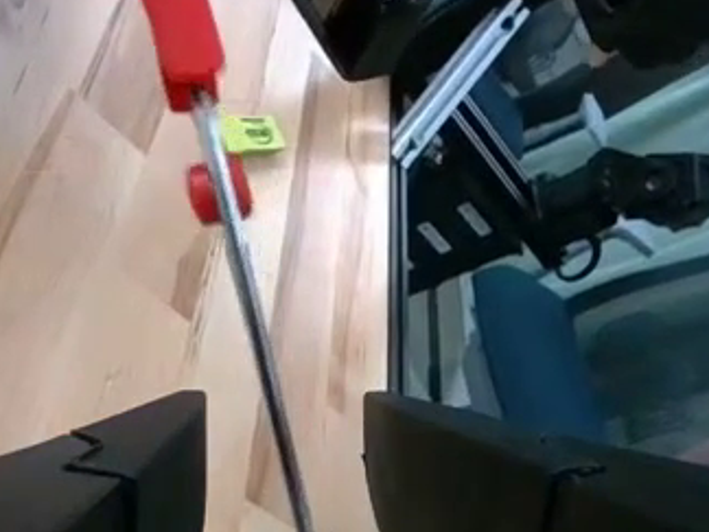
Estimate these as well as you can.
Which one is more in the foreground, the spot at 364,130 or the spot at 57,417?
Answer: spot at 57,417
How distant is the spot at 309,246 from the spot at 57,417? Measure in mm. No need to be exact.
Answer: 200
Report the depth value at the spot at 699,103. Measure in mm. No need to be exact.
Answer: 2554
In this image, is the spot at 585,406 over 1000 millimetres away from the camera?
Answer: Yes.
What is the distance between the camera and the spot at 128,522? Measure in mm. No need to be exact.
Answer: 59
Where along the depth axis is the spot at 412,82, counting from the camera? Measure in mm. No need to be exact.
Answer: 609
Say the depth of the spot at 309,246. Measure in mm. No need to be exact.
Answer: 394
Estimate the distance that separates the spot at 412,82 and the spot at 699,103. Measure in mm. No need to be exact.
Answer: 2243
